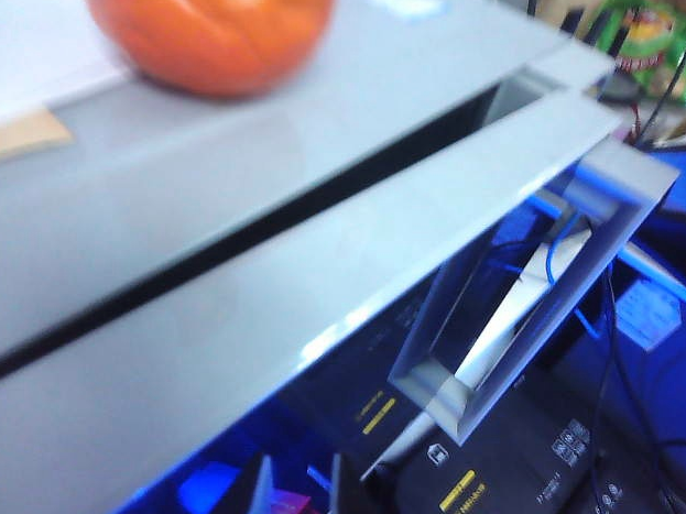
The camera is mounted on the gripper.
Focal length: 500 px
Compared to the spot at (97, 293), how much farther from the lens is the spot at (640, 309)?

Estimated 51.7 cm.

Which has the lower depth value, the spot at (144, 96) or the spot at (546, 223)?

The spot at (144, 96) is closer to the camera.

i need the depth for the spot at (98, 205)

12.2 cm or so.

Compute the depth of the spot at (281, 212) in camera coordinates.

The camera is 14.0 cm from the spot at (281, 212).

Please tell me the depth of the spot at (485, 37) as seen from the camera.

25.8 cm from the camera.

